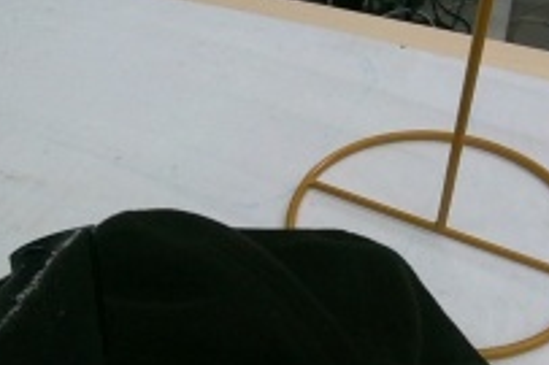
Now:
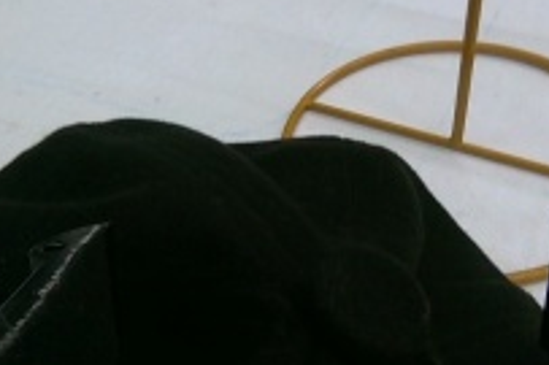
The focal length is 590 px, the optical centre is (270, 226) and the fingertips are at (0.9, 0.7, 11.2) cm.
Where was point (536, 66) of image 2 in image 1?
[511, 159]
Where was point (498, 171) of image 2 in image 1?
[475, 255]
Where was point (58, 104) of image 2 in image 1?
[82, 165]
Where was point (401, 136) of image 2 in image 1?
[392, 217]
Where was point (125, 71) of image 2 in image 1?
[145, 138]
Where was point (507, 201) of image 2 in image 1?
[481, 283]
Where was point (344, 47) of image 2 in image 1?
[343, 129]
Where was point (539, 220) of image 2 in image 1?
[508, 301]
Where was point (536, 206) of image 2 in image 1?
[507, 289]
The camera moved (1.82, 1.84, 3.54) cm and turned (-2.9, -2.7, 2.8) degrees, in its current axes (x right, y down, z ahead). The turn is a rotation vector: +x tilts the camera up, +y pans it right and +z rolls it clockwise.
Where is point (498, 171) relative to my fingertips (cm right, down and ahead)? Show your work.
Same point in image 1: (475, 255)
Lens distortion: small
Without the rotation = (475, 255) rotated by (2.9, 2.7, -2.8) degrees = (507, 214)
Disparity in y = 214 - 171 = 43 px
Pixels from centre = 214 - 226 = -12 px
Depth = (focal length * move down - pixels from centre * move ahead) / disparity = (590 * 1.84 - (-12) * 3.54) / 43 = (1085.6 - (-42.48)) / 43 = 1128.08 / 43 = 26.2 cm
Right of the camera = (x - centre x) * depth / focal length = (498 - 270) * 26.2 / 590 = 10.1 cm
Down from the camera = (y - centre y) * depth / focal length = (171 - 226) * 26.2 / 590 = -2.4 cm
From the fingertips = (right, down, depth) - fingertips = (10.1, -2.4, 26.2) - (0.9, 0.7, 11.2) = (9.2, -3.1, 15.0) cm
Would closing now pinch that exact spot? no
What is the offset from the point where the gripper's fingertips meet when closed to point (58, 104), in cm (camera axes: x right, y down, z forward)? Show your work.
Same point in image 1: (82, 165)
Lens distortion: small
Without the rotation = (82, 165) rotated by (2.9, 2.7, -2.8) degrees = (108, 144)
Disparity in x = 108 - 58 = 50 px
Pixels from centre = 108 - 270 = -162 px
Depth = (focal length * move right - pixels from centre * move ahead) / disparity = (590 * 1.82 - (-162) * 3.54) / 50 = (1073.8 - (-573.48)) / 50 = 1647.28 / 50 = 32.9 cm
Right of the camera = (x - centre x) * depth / focal length = (58 - 270) * 32.9 / 590 = -11.8 cm
Down from the camera = (y - centre y) * depth / focal length = (104 - 226) * 32.9 / 590 = -6.8 cm
From the fingertips = (right, down, depth) - fingertips = (-11.8, -6.8, 32.9) - (0.9, 0.7, 11.2) = (-12.7, -7.5, 21.7) cm
Would closing now pinch that exact spot? no
